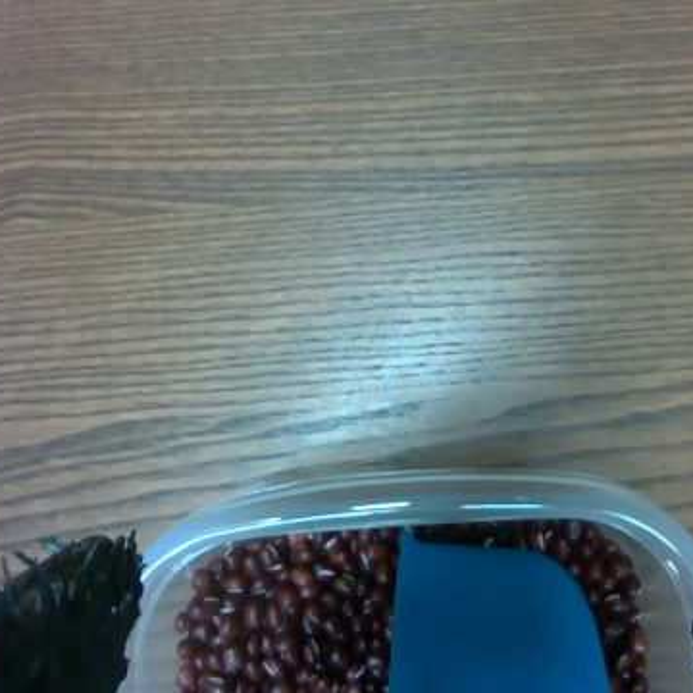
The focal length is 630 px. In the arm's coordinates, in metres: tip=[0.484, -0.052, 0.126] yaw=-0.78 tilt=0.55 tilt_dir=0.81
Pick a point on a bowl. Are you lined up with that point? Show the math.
Bowl: at (393, 499)
Going straight down, the gripper lands at: (431, 515)
Error right in the picture ≈ -0.009 m
Error up in the picture ≈ 0.004 m
Picture right, in the arm's axes = (cos(yaw), sin(yaw)) = (cos(-0.78), sin(-0.78)) = (0.711, -0.703)
Picture up, in the arm's axes = (-sin(yaw), cos(yaw)) = (0.703, 0.711)
Move = error right × picture right + error up × picture up = -0.009 × (0.711, -0.703) + 0.004 × (0.703, 0.711) = (-0.004, 0.009) m
Target = tip + move = (0.484, -0.052) + (-0.004, 0.009) = (0.480, -0.043) m
Distance to move = √((-0.004)² + 0.009²) = 0.010 m
Lined up (within 0.02 m)? 0.010 < 0.02, so yes
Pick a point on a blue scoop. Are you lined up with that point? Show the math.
Blue scoop: at (493, 616)
Going straight down, the gripper lands at: (431, 515)
Error right in the picture ≈ 0.015 m
Error up in the picture ≈ -0.022 m
Picture right, in the arm's axes = (cos(yaw), sin(yaw)) = (cos(-0.78), sin(-0.78)) = (0.711, -0.703)
Picture up, in the arm's axes = (-sin(yaw), cos(yaw)) = (0.703, 0.711)
Move = error right × picture right + error up × picture up = 0.015 × (0.711, -0.703) + (-0.022) × (0.703, 0.711) = (-0.005, -0.026) m
Target = tip + move = (0.484, -0.052) + (-0.005, -0.026) = (0.479, -0.078) m
Distance to move = √((-0.005)² + (-0.026)²) = 0.026 m
Lined up (within 0.02 m)? 0.026 ≥ 0.02, so no
